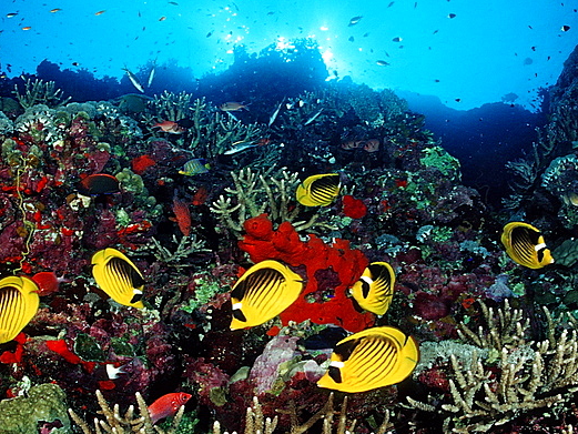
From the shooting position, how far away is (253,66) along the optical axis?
1993 centimetres

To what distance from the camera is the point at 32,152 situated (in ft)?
16.7

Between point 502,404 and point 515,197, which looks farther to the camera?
point 515,197

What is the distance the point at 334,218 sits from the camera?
6.16 m

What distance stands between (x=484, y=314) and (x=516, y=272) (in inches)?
79.2

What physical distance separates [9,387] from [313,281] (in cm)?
255

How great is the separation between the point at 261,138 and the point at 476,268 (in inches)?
249

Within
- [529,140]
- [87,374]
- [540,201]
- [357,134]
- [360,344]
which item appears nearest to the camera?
[360,344]

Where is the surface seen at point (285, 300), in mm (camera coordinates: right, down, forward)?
(-19, 422, 2580)

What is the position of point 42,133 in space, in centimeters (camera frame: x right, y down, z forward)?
(-272, -93, 534)

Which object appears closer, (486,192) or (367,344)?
(367,344)

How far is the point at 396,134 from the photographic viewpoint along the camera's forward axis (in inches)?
393

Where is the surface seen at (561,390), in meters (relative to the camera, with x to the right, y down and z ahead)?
(1.64, 1.03, 3.05)

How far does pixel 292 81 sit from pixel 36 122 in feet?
46.9

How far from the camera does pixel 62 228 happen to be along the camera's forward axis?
481 centimetres

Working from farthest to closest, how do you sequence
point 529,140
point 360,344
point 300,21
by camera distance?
point 300,21 → point 529,140 → point 360,344

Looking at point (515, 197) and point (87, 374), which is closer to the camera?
point (87, 374)

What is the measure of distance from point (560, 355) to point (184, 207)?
4.03m

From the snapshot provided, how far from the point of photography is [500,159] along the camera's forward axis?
15624 mm

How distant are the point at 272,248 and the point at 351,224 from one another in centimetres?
241

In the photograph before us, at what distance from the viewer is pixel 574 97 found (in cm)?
1313

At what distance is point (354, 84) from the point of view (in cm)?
1987

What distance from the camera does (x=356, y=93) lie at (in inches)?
647
